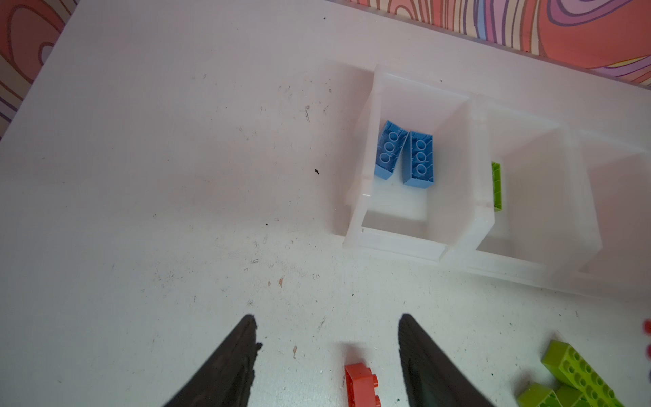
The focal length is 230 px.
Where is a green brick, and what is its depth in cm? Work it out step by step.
Pixel: (564, 362)
Endpoints: (572, 387), (592, 369)
Apparent size = √((592 - 572)² + (387 - 369)²) = 27 px
Actual size ≈ 3.1 cm
Depth = focal length · actual size / apparent size = 230 · 3.1 / 27 = 26.4 cm
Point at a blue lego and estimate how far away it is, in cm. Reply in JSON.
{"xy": [394, 134], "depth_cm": 29.3}
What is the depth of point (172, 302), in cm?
22.3
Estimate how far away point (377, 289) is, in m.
0.259
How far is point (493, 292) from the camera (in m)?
0.282
